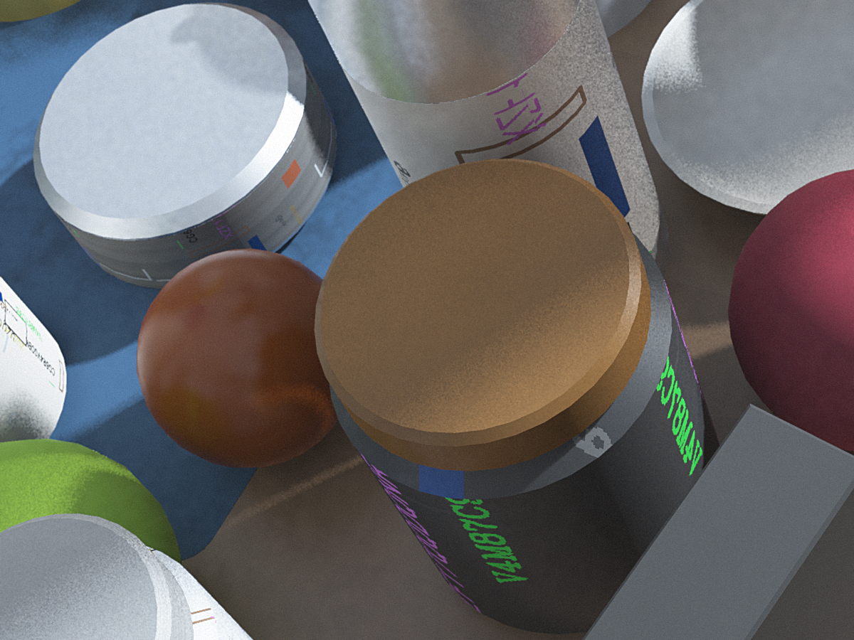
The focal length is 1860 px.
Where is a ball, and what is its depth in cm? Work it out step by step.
Location: (237, 360)
Opposite edges: (221, 253), (245, 467)
Size in the image = √((245 - 221)² + (467 - 253)²) = 215 px
Physical size ≈ 5.5 cm
Depth = focal length × physical size / size in the image = 1860 × 5.5 / 215 = 47.6 cm
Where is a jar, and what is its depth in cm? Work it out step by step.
Location: (514, 385)
Opposite edges: (381, 486), (667, 291)
Size in the image = √((667 - 381)² + (486 - 291)²) = 346 px
Physical size ≈ 7.5 cm
Depth = focal length × physical size / size in the image = 1860 × 7.5 / 346 = 40.3 cm
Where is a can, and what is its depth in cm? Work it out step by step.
Location: (185, 141)
Opposite edges: (57, 214), (313, 77)
Size in the image = √((313 - 57)² + (214 - 77)²) = 290 px
Physical size ≈ 8.3 cm
Depth = focal length × physical size / size in the image = 1860 × 8.3 / 290 = 53.2 cm
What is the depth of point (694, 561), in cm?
35.1
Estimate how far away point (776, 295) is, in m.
0.415
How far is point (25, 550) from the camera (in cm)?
36.4
